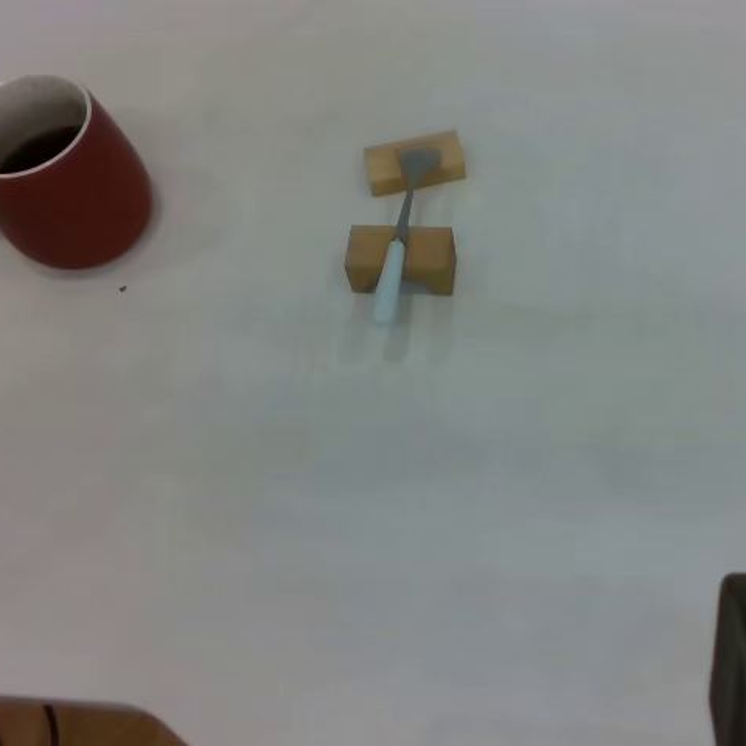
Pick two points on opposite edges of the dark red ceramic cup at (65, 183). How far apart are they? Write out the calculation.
Actual size ≈ 11.0 cm
Edges: (65, 80), (65, 268)
Apparent size = 268 - 80 = 188 px
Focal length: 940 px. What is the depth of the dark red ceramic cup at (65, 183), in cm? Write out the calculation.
Distance = focal length · actual size / apparent size = 940 · 11.0 / 188 = 55.0 cm
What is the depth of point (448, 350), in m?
0.55
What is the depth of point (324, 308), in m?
0.57
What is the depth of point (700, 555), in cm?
48.4
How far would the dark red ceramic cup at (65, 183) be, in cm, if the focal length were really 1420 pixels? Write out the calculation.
Distance = focal length · actual size / apparent size = 1420 · 11.0 / 188 = 83.1 cm
